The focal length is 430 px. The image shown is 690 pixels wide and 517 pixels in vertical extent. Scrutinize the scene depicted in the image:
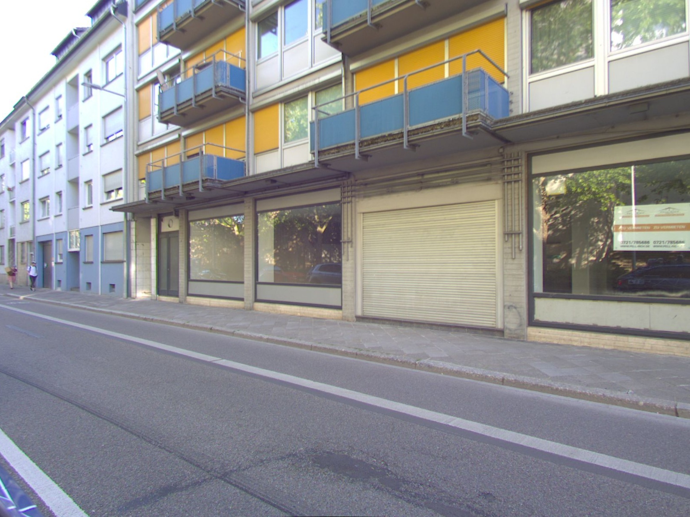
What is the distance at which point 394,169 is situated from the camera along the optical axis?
31.7ft

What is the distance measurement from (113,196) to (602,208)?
1982 centimetres

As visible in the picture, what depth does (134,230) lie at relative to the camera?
59.9ft

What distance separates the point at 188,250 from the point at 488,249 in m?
11.1

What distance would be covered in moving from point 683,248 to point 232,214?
11459 millimetres

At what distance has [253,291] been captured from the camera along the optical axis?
13051 mm

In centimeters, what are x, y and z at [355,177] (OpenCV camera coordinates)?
(25, -190, 1040)

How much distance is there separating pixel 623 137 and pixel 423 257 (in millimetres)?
4075

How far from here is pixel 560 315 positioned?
7.60 metres

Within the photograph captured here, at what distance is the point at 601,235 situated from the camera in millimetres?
13782

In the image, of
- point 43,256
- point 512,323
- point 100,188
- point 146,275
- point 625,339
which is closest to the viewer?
point 625,339

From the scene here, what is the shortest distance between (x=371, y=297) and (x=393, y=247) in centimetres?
129

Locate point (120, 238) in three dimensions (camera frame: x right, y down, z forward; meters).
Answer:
(-10.26, -0.91, 19.45)

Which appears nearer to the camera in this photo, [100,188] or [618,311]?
[618,311]

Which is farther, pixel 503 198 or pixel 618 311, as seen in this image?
pixel 503 198

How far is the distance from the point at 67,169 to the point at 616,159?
88.3ft

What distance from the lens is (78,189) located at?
2475cm

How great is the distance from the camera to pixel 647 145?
6.80 metres

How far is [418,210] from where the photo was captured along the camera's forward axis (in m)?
9.41

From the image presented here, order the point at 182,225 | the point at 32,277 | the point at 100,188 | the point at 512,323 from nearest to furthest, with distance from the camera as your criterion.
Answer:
the point at 512,323
the point at 182,225
the point at 100,188
the point at 32,277

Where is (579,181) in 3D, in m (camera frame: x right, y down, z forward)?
(4.55, -1.46, 8.48)

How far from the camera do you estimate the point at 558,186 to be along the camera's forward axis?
7.91 meters

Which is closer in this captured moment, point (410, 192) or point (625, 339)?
point (625, 339)
